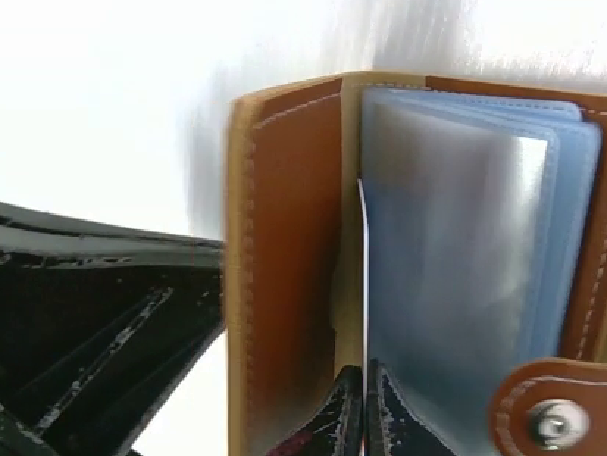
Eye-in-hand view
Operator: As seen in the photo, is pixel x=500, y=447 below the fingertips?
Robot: Yes.
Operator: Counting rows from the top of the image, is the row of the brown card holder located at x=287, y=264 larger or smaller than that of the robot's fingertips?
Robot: The row number is smaller for the brown card holder located at x=287, y=264.
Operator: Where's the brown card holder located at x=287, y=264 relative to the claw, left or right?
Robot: My answer: left.
